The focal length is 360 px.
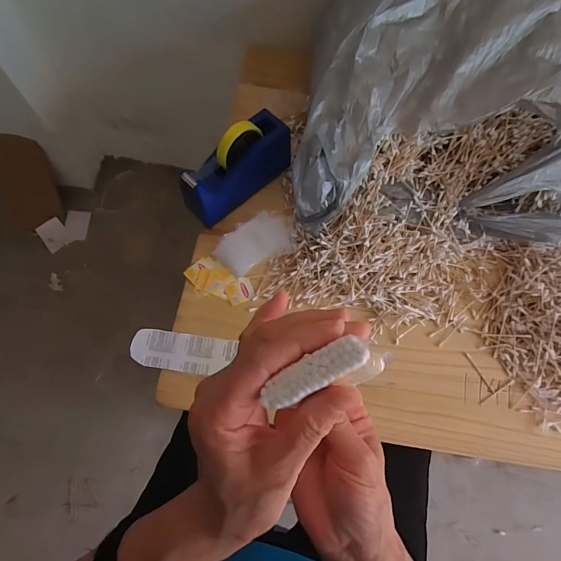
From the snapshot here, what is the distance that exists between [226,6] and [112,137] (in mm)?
509

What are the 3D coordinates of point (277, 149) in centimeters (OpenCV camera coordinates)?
(-0.5, -22.3, 61.0)

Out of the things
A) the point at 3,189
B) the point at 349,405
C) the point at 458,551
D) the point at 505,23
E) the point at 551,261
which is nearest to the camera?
the point at 349,405

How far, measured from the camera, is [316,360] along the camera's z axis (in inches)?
6.78

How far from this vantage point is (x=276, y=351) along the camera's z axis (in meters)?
0.177

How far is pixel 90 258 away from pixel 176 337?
2.307 feet

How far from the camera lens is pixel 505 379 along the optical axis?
0.547m

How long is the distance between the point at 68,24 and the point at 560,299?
45.94 inches

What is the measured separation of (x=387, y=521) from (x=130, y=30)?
1.195 metres

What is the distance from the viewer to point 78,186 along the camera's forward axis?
1.080m

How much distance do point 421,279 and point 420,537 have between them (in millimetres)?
375

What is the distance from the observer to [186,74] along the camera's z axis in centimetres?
111.4

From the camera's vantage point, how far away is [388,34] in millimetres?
542

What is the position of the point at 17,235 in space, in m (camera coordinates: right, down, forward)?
(-0.787, -0.133, 1.073)

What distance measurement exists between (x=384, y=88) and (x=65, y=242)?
993mm

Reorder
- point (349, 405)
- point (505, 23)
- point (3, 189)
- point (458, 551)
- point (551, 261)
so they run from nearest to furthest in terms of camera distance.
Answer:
point (349, 405) < point (505, 23) < point (551, 261) < point (458, 551) < point (3, 189)

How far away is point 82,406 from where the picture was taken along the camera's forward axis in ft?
4.799

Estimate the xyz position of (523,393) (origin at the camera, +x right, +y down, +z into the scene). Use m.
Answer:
(0.365, 0.169, 0.537)

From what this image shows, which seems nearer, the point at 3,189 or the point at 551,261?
the point at 551,261

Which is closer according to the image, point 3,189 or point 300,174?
point 300,174

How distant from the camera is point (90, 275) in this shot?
1.099 metres

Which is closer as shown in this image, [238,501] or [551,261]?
[238,501]

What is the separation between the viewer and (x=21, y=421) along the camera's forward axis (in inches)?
56.46
